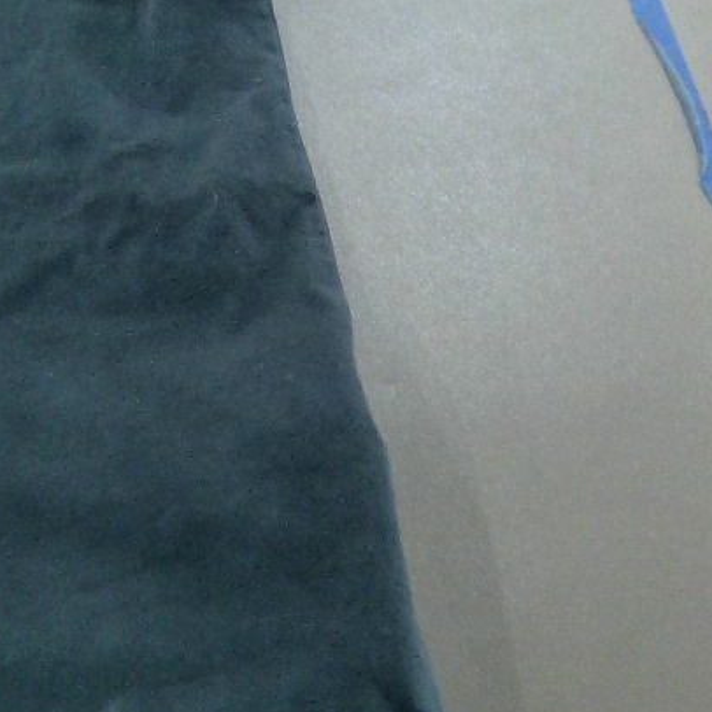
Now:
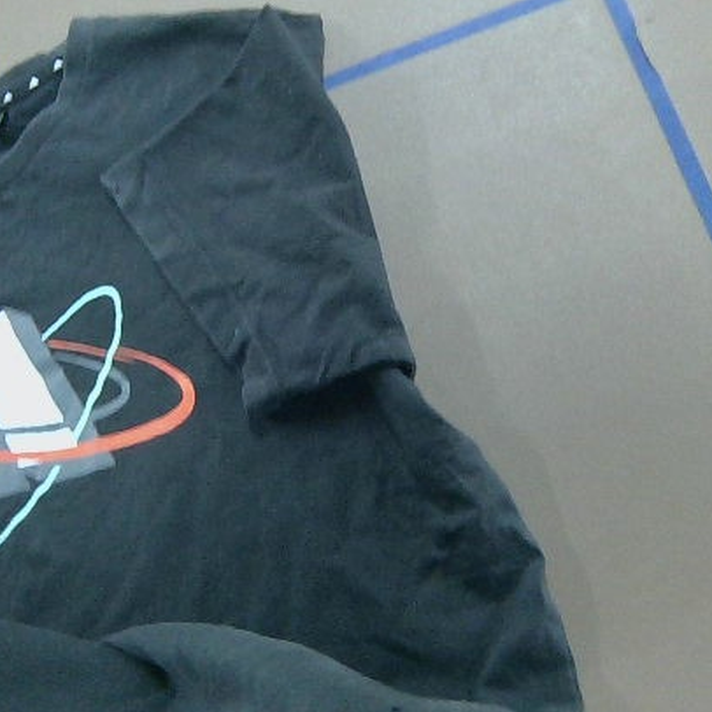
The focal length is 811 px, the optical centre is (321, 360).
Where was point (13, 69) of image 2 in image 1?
out of view
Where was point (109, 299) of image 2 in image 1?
out of view
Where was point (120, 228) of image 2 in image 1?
out of view
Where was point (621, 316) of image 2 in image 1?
[473, 43]
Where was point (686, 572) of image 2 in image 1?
[503, 401]
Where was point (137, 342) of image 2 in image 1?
out of view
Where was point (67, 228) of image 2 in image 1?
out of view
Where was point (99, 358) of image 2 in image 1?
out of view
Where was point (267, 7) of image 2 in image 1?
out of view
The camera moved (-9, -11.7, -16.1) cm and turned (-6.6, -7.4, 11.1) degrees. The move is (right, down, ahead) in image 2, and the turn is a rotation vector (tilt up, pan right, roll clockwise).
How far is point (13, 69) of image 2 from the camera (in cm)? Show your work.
Same point in image 1: out of view, so can't triangulate
Depth by eye ≈ 54.9 cm
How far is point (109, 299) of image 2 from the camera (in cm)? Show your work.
Same point in image 1: out of view, so can't triangulate
Depth by eye ≈ 47.5 cm
